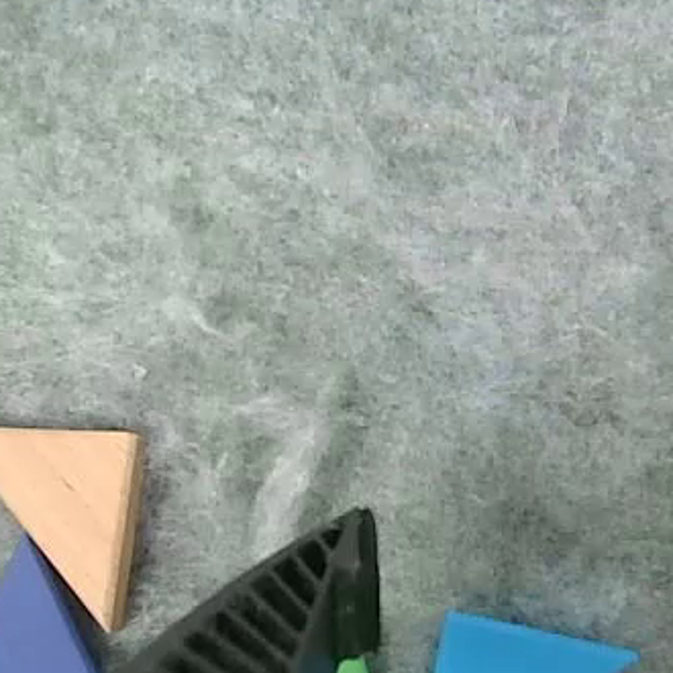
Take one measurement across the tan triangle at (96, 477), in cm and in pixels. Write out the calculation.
Physical size ~ 2.6 cm
Edges: (26, 532), (139, 445)
Apparent size = sqrt((139 - 26)**2 + (532 - 445)**2) = 143 px
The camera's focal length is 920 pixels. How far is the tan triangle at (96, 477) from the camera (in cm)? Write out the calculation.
Depth = focal length * physical size / apparent size = 920 * 2.6 / 143 = 16.7 cm
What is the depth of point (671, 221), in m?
0.20
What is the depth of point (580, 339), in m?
0.19
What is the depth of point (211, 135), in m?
0.20
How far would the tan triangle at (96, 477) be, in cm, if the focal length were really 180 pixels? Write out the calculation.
Depth = focal length * physical size / apparent size = 180 * 2.6 / 143 = 3.3 cm
